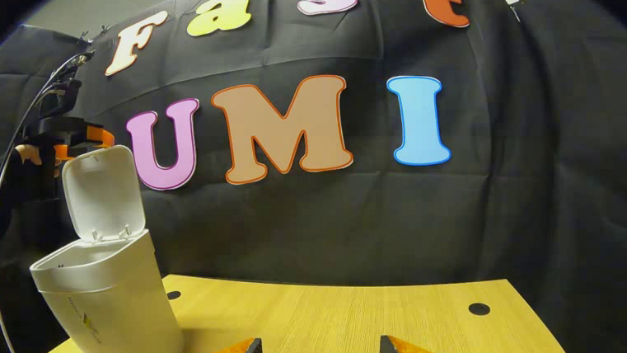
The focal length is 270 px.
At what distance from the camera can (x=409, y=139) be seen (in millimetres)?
724

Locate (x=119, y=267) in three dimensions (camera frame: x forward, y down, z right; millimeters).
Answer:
(295, 123, -283)

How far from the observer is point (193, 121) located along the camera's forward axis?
2.561 ft

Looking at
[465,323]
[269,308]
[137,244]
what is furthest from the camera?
[269,308]

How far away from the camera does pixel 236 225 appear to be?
78.9 centimetres

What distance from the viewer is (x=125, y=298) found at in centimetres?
29.0

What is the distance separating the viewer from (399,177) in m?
0.731

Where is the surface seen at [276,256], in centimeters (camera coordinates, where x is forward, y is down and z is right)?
(78.2, 26.8, -11.3)

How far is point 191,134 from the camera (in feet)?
2.546

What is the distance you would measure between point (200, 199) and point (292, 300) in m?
0.449

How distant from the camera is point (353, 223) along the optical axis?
0.750 m

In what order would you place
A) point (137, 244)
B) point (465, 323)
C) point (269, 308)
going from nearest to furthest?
point (137, 244)
point (465, 323)
point (269, 308)

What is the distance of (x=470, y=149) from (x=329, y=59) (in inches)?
19.43

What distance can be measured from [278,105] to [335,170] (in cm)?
26.5

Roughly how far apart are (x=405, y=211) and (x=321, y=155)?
0.293 meters

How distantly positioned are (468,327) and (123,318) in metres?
0.674

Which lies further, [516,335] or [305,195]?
[305,195]

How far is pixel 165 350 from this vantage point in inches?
13.07

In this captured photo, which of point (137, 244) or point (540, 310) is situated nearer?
point (137, 244)

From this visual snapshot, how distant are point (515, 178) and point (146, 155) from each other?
1.193m

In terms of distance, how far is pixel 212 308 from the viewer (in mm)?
605

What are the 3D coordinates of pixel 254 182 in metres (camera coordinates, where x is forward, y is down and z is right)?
(0.776, 0.015, -0.170)

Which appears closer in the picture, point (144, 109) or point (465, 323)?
point (465, 323)
